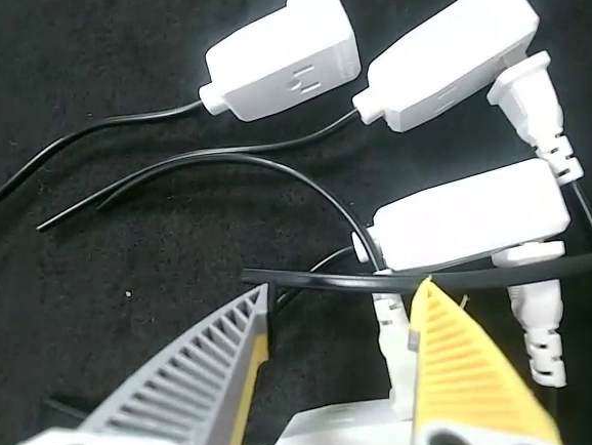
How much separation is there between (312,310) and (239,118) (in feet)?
0.237

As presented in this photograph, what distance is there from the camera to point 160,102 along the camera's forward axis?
0.609ft

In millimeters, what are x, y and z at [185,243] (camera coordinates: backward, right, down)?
(-169, -40, 8)

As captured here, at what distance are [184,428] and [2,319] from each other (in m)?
0.136

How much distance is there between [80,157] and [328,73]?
0.105m

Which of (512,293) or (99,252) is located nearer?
(512,293)

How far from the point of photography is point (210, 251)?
0.544ft

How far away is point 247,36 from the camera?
0.486 feet

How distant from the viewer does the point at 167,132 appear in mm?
181

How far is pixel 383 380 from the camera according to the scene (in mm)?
144

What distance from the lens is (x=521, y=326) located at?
0.456 feet

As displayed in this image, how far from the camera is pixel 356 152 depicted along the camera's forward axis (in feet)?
0.535

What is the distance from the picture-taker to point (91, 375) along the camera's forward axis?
165mm

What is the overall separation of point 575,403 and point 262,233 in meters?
0.107

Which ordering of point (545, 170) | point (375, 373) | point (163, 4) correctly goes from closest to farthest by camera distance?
point (545, 170) → point (375, 373) → point (163, 4)

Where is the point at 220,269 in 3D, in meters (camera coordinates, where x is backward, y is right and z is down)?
(-0.164, -0.026, 0.016)

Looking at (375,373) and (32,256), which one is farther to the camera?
(32,256)
